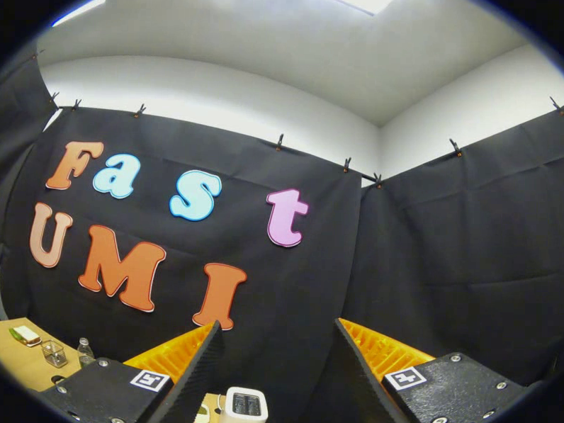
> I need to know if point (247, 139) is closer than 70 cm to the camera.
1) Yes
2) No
2) No
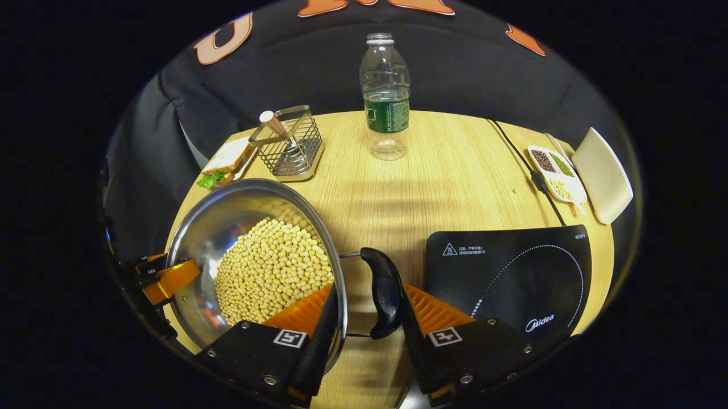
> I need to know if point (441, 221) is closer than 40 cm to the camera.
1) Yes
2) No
1) Yes
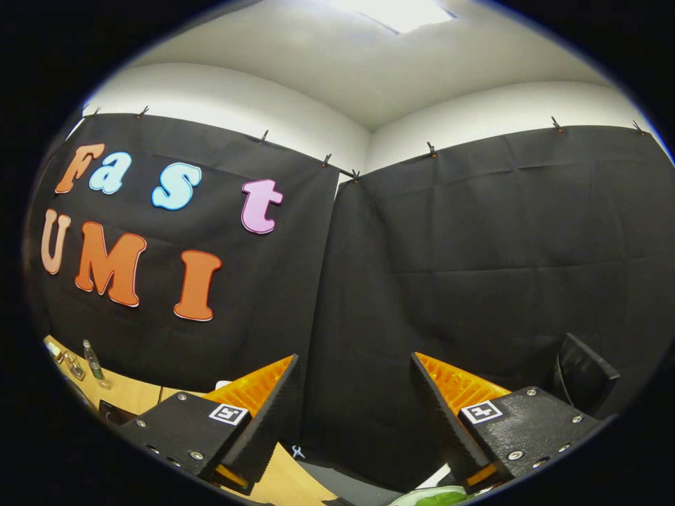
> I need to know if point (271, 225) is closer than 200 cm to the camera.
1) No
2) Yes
2) Yes
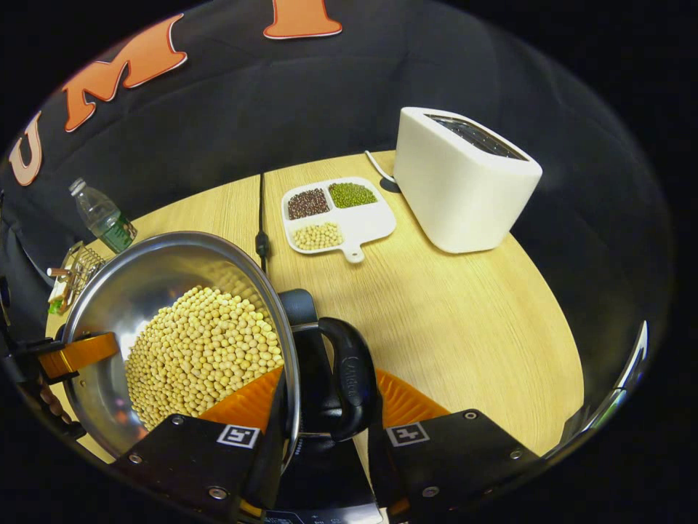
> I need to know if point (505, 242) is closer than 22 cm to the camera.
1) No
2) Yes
1) No
